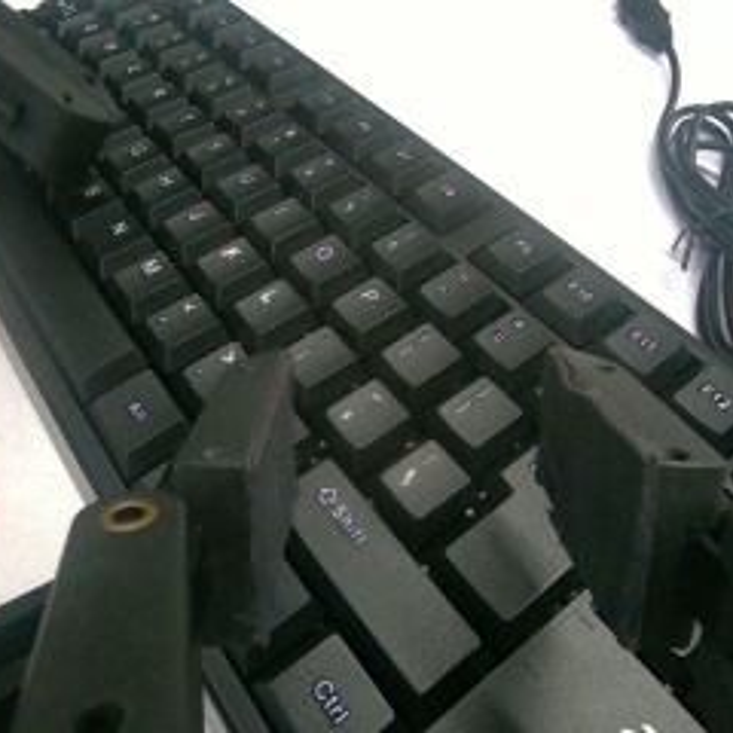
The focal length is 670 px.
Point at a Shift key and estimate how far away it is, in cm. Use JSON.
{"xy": [410, 636], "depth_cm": 11.3}
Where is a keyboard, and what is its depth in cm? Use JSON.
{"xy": [273, 224], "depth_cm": 17.5}
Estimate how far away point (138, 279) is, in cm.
16.4
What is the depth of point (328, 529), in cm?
12.4
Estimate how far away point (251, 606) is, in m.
0.076
